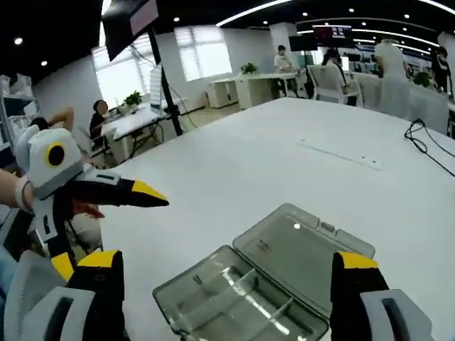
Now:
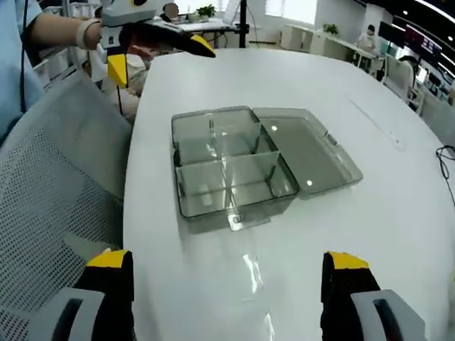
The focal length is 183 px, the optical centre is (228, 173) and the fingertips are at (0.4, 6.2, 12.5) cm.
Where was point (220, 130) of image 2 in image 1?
[210, 282]
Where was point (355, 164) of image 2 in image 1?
[362, 241]
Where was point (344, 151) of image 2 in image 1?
[347, 234]
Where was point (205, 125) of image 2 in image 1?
[192, 284]
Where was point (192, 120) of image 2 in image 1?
[176, 287]
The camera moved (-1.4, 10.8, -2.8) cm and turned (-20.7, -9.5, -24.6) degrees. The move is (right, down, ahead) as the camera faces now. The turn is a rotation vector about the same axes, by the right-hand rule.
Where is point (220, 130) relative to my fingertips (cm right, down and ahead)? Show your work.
In image 1: (210, 282)
Lens distortion: too large to triangulate
Depth ~ 28.2 cm
Right of the camera = (x - centre x) * depth / focal length = (220 - 228) * 28.2 / 183 = -1.2 cm
Down from the camera = (y - centre y) * depth / focal length = (130 - 173) * 28.2 / 183 = -6.6 cm
Offset = (right, down, depth) - fingertips = (-1.2, -6.6, 28.2) - (0.4, 6.2, 12.5) = (-1.6, -12.8, 15.7) cm
Would the fingertips close on that exact spot? no
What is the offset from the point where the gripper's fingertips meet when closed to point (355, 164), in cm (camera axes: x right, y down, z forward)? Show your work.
In image 1: (362, 241)
Lens distortion: too large to triangulate
Depth ~ 21.4 cm
Right of the camera ~ 17.9 cm
Down from the camera ~ -1.2 cm
Offset = (right, down, depth) - fingertips = (17.9, -1.2, 21.4) - (0.4, 6.2, 12.5) = (17.5, -7.4, 8.9) cm
Would the fingertips close on that exact spot? no
